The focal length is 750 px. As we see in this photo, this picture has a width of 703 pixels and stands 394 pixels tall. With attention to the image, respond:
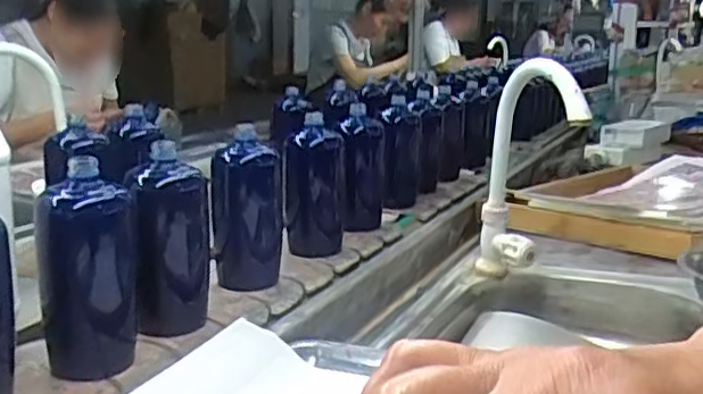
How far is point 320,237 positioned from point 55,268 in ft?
1.426

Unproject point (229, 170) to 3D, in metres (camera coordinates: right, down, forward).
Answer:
(-0.145, -0.031, 0.891)

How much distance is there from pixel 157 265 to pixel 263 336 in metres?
0.141

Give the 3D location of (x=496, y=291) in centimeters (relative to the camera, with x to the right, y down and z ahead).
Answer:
(19.4, 12.7, 100.5)

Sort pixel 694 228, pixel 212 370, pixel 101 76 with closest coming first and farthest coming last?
pixel 212 370
pixel 694 228
pixel 101 76

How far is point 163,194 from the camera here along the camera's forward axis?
742 mm

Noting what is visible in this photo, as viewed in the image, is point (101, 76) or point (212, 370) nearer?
point (212, 370)

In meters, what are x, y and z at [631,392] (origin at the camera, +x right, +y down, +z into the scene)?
(0.063, 0.044, 0.168)

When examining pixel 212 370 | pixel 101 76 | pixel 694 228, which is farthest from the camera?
pixel 101 76

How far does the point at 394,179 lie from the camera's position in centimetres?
130.9

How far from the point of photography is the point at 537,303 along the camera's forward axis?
102.7 cm

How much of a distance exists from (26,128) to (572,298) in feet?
4.792

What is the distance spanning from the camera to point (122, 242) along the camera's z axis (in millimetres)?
717

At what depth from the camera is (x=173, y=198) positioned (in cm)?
74.9

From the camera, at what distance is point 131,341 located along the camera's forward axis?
28.13 inches

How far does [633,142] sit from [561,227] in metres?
0.752

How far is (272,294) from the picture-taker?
34.45 inches

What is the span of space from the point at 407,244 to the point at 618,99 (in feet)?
5.033

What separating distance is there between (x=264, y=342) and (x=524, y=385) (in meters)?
0.531

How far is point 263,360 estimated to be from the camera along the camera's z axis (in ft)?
2.147

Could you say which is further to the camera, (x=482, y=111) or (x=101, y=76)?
(x=101, y=76)

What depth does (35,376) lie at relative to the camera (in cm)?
67.3
